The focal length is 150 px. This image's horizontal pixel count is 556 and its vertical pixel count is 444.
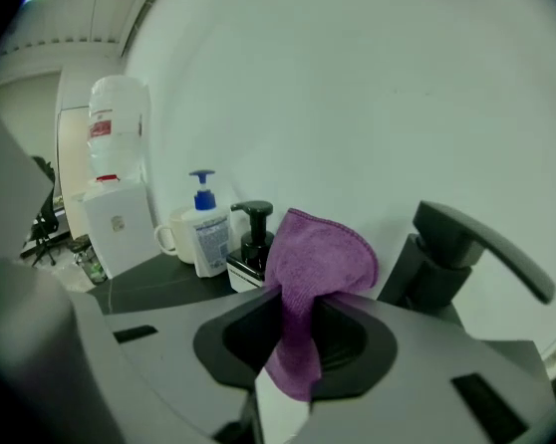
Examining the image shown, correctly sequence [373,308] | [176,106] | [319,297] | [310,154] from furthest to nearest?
[176,106] > [310,154] > [319,297] > [373,308]

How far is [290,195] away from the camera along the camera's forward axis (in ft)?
0.61

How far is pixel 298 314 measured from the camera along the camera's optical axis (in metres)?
0.09

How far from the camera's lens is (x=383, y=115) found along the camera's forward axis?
97 millimetres

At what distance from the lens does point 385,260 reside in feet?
0.47

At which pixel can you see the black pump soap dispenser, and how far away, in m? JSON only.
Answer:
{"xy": [254, 239], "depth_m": 0.187}

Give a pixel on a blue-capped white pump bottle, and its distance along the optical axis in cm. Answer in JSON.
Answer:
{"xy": [205, 229], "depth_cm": 21.7}

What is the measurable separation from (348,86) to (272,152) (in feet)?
0.38

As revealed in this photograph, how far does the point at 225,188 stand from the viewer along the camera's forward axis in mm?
255

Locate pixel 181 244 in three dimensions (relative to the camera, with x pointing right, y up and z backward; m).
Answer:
(-0.173, -0.042, -0.251)

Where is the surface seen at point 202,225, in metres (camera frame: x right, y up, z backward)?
(-0.111, -0.006, -0.212)

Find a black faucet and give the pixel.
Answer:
(460, 248)

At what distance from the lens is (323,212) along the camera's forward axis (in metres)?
0.17

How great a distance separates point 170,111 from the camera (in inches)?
12.13

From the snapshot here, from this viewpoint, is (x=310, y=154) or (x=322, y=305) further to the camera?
(x=310, y=154)

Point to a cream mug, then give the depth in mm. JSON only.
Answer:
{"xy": [177, 233], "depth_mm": 243}

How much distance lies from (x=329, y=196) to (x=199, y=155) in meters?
0.27

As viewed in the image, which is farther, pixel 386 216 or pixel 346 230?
pixel 386 216

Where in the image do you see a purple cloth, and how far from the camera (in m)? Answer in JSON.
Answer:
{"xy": [318, 263], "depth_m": 0.090}

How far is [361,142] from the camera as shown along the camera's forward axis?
0.390 feet

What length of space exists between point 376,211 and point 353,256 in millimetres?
77

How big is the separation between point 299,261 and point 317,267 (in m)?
0.01
